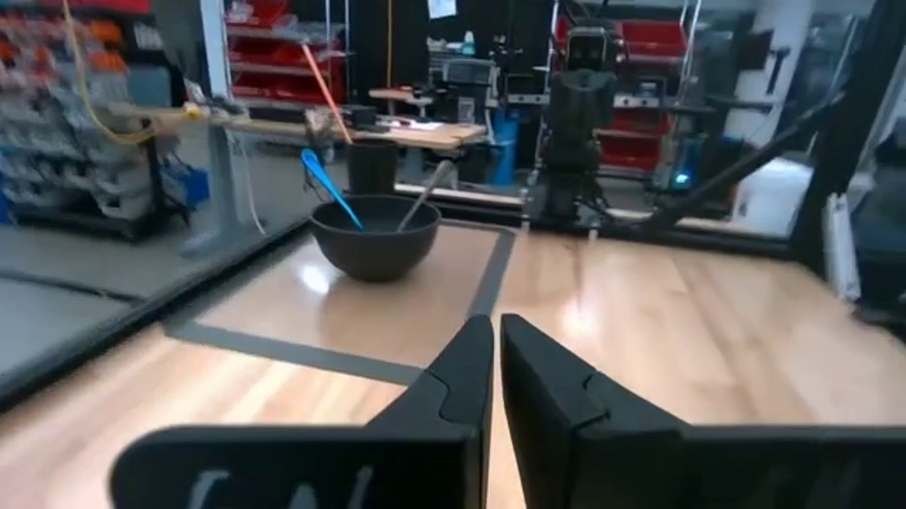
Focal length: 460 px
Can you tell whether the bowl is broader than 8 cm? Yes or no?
yes

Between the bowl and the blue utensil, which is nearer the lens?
That would be the bowl.

